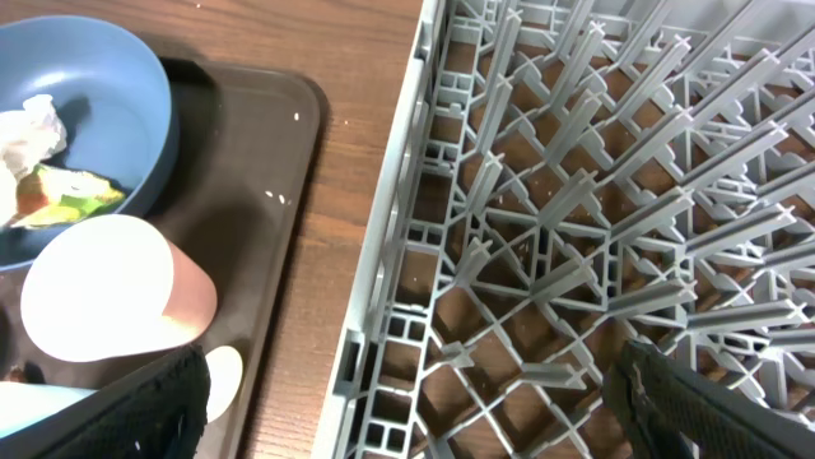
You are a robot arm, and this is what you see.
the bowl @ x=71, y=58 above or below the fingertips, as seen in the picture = Above.
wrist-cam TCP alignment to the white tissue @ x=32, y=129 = Left 271 millimeters and up 13 millimeters.
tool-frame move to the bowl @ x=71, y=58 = Left 275 millimeters, up 58 millimeters and forward 290 millimeters.
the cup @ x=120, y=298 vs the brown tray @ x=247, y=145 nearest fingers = The cup.
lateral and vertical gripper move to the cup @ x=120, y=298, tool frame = Left 145 millimeters and down 49 millimeters.
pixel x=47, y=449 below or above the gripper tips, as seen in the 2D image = Below.
